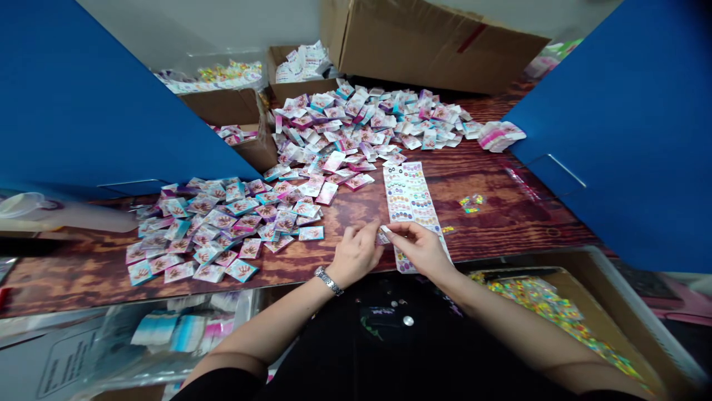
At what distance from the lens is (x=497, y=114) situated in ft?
2.241

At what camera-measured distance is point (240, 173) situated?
0.457m

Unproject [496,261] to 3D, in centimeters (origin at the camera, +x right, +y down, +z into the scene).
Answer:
(62.7, 35.3, 74.2)

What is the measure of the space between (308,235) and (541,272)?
67.4 centimetres

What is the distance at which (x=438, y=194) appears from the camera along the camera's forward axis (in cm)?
50.5

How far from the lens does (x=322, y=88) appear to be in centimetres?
65.6

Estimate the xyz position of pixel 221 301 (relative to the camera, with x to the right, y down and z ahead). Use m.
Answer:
(-0.465, 0.485, 0.625)

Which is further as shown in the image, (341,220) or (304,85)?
(304,85)

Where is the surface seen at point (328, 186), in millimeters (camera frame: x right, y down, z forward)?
(-62, -51, 493)

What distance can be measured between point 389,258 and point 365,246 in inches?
7.32

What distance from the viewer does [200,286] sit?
399mm

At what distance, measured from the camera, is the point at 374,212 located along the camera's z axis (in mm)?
472

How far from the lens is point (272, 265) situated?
413mm

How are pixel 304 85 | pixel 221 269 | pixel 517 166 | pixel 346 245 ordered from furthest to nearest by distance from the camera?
pixel 304 85 > pixel 517 166 > pixel 221 269 > pixel 346 245

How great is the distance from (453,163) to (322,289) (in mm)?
592

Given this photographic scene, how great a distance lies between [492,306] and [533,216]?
0.409 m

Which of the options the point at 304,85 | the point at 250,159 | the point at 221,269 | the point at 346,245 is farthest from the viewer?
the point at 304,85

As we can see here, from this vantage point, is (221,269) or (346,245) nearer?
(346,245)

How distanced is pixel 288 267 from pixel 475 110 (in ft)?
3.259

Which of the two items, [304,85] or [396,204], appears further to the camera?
[304,85]

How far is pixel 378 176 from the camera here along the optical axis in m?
0.539

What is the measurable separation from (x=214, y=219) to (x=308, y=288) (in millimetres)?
301

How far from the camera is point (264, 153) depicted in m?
0.452
